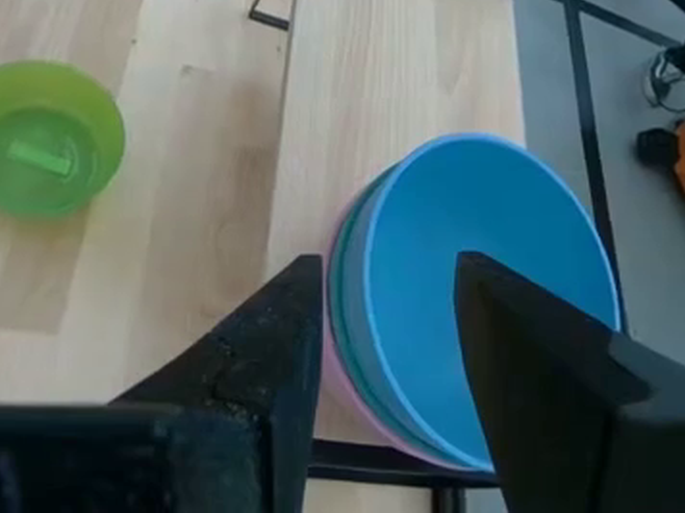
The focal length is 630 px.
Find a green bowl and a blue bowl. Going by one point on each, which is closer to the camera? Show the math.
Green bowl: pixel (35, 135), depth ~ 47.7 cm
Blue bowl: pixel (470, 196), depth ~ 33.4 cm
Compare the depths: 33.4 < 47.7
Closer: blue bowl
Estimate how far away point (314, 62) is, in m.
0.430
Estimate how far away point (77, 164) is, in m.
0.481
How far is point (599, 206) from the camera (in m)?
1.927
